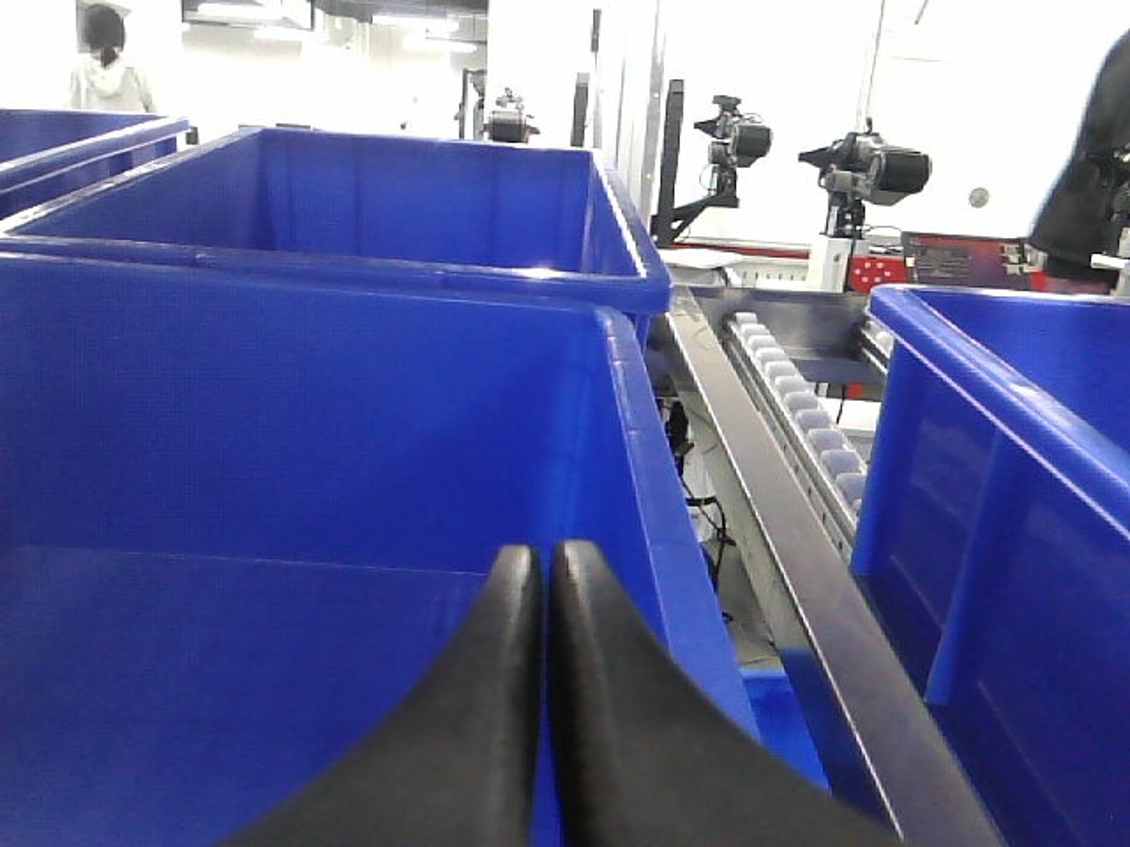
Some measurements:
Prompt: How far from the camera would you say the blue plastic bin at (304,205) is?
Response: about 34.5 inches

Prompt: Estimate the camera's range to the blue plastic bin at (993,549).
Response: about 14.5 inches

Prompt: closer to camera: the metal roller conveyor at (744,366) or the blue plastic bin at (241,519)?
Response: the blue plastic bin

